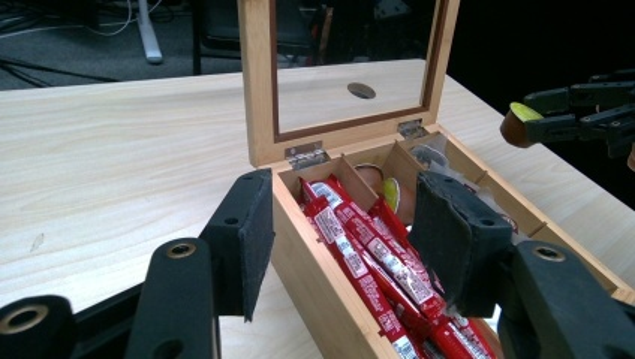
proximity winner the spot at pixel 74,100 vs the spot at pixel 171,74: The spot at pixel 74,100.
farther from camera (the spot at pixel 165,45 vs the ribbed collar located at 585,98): Not in this picture.
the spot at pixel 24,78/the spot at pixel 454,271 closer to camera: The spot at pixel 454,271.
